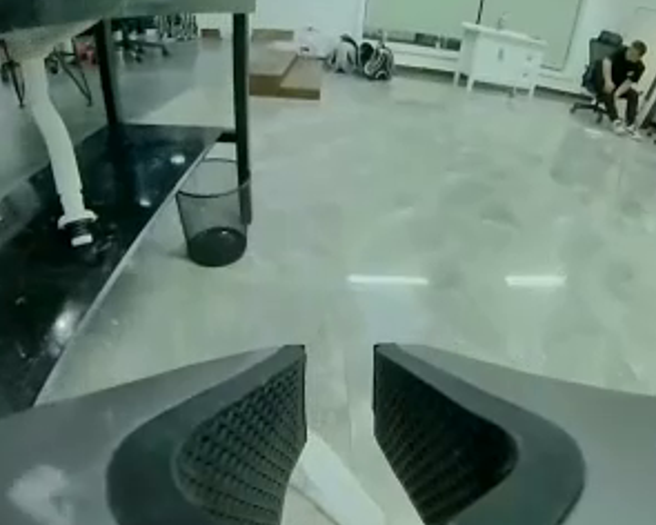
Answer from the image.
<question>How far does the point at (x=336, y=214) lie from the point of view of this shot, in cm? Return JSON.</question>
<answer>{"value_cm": 130.6}</answer>
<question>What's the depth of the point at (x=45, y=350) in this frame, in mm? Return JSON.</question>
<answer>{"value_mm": 364}</answer>
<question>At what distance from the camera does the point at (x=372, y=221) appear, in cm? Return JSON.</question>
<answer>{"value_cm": 129.6}</answer>
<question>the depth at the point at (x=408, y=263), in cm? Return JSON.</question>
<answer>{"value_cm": 111.7}</answer>
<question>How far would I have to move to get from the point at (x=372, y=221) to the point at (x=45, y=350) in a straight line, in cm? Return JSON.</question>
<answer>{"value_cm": 110.8}</answer>
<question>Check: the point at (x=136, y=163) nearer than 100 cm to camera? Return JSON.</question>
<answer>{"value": true}</answer>
